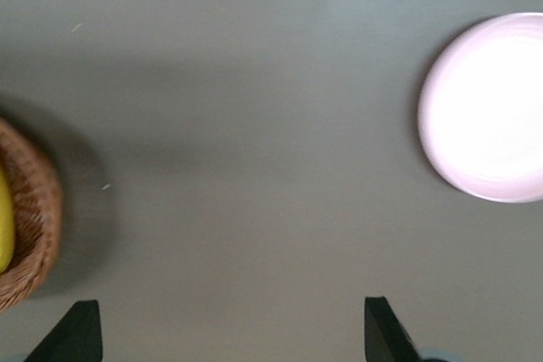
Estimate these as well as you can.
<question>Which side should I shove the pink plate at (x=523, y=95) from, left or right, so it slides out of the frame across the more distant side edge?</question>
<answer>right</answer>
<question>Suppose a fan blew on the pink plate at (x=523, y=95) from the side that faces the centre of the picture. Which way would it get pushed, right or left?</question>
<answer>right</answer>
